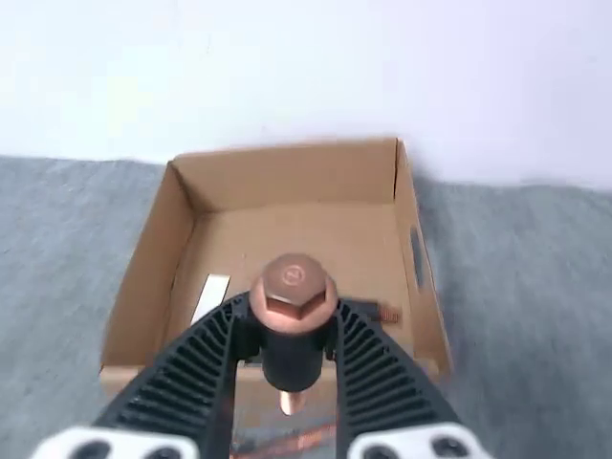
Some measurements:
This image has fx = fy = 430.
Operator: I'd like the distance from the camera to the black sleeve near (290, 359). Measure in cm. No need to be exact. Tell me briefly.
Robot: About 12cm from the camera.
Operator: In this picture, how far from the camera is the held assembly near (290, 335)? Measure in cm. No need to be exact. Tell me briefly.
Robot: Maybe 11cm.
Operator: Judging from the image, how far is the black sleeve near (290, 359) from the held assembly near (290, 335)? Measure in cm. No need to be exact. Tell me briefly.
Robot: Around 1cm.
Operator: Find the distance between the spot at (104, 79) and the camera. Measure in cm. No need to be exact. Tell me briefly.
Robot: The spot at (104, 79) sits about 39cm away.
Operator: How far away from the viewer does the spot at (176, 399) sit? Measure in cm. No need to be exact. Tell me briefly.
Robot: Roughly 9cm.
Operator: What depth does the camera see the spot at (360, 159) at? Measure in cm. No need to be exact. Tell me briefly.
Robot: Maybe 35cm.
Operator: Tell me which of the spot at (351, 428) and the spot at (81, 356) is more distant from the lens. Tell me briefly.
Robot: The spot at (81, 356) is farther.
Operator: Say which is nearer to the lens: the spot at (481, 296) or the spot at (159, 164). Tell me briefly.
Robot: The spot at (481, 296), it seems.
